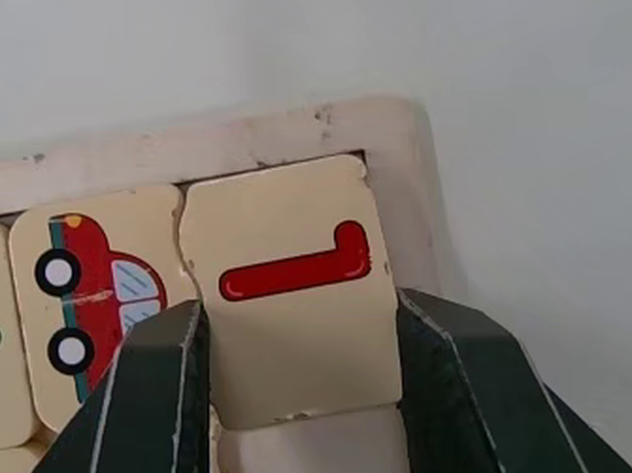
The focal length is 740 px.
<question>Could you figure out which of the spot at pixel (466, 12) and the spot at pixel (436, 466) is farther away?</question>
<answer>spot at pixel (466, 12)</answer>
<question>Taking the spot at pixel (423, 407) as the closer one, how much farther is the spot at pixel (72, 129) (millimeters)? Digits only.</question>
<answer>25</answer>
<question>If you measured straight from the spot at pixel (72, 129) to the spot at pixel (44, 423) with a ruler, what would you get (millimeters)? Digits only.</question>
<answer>46</answer>
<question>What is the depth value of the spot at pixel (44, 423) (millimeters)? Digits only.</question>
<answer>108</answer>
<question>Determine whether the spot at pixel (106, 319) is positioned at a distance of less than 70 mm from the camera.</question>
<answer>no</answer>
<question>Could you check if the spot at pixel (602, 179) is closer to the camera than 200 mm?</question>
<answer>yes</answer>
